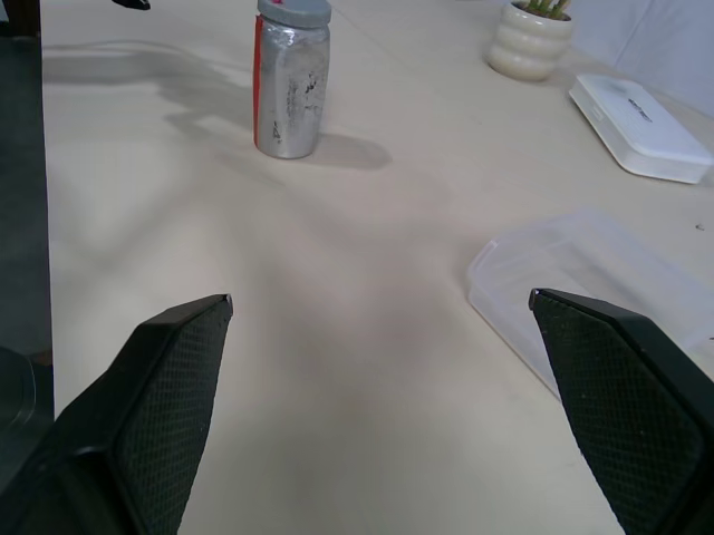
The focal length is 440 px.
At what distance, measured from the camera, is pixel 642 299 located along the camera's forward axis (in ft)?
0.969

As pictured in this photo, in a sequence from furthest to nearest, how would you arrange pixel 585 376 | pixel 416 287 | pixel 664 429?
pixel 416 287, pixel 585 376, pixel 664 429

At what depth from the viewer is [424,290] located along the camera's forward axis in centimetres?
27.1

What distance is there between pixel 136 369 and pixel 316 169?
0.989 ft

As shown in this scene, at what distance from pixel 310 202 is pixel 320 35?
0.380 feet

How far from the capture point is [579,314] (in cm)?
8.3

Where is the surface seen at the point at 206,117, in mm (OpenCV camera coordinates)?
(-125, -135, 383)

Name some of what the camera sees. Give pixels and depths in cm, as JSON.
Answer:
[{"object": "box", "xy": [581, 278], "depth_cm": 30.1}, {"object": "jar", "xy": [290, 89], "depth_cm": 31.3}]

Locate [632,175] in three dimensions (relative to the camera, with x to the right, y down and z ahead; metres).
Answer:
(0.286, -0.095, 0.433)

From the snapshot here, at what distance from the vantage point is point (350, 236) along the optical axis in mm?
299

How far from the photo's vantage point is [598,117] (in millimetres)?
478

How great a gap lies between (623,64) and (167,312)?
83.9 cm

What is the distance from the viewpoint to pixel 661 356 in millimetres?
66

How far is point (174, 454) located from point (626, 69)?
853 mm

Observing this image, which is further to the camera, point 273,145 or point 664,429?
point 273,145

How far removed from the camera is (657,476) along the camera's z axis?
0.062 metres

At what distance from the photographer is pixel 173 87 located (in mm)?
410

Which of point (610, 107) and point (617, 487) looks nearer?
point (617, 487)
